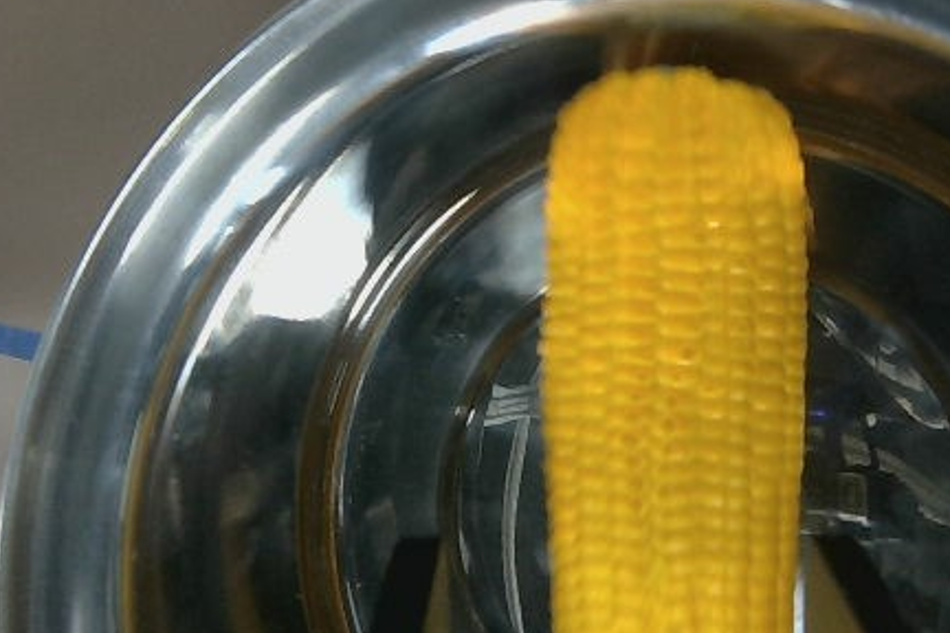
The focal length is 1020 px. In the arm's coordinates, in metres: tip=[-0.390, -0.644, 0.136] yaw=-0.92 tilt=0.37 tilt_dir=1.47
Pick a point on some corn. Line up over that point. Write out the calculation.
Corn: at (676, 198)
Spot straight below the gripper: (656, 554)
Gap right in the picture ~ 0.006 m
Gap up in the picture ~ 0.067 m
Picture right, in the arm's axes = (cos(yaw), sin(yaw)) = (cos(-0.92), sin(-0.92)) = (0.606, -0.796)
Picture up, in the arm's axes = (-sin(yaw), cos(yaw)) = (0.796, 0.606)
Move = gap right * picture right + gap up * picture up = 0.006 * (0.606, -0.796) + 0.067 * (0.796, 0.606) = (0.057, 0.036) m
Target = tip + move = (-0.390, -0.644) + (0.057, 0.036) = (-0.333, -0.608) m
Distance to move = sqrt(0.057**2 + 0.036**2) = 0.067 m
Lined up before the move (within 0.02 m)? 0.067 >= 0.02, so no
